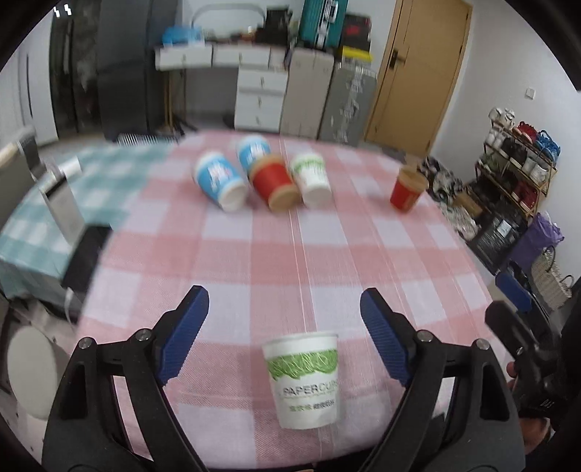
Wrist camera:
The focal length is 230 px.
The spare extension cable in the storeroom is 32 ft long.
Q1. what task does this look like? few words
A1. picking up a container from the table

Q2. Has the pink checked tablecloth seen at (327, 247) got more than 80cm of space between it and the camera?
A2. No

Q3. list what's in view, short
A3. pink checked table, several cylindrical containers, teal checked surface, shelf rack, black gripper fingers

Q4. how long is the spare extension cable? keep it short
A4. 32 ft

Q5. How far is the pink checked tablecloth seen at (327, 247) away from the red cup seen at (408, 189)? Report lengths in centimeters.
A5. Around 22.3cm.

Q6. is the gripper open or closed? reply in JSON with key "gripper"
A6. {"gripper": "open"}

